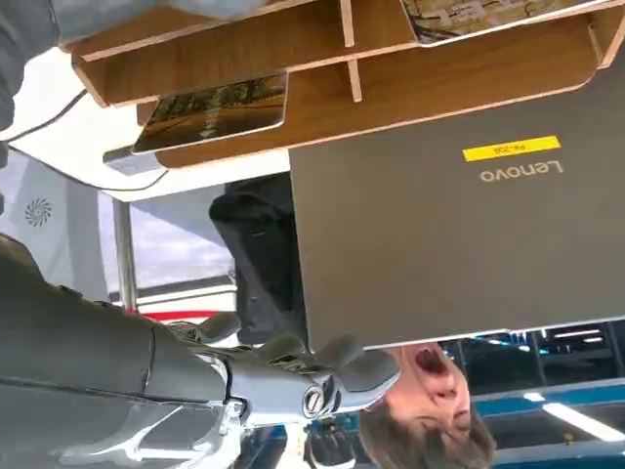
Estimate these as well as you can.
Out of pixel <441, 91> and the card at <215, 109>, closest to the camera is the card at <215, 109>.
Comparing how far pixel <23, 220> and pixel <578, 285> are from the camera, the farther is pixel <23, 220>.
Pixel <391, 319> is at a depth of 0.284 m.
The depth of pixel <614, 311> is 0.270 m.
Ranking pixel <563, 254> and pixel <202, 81> by depth, the farther comes out as pixel <563, 254>.
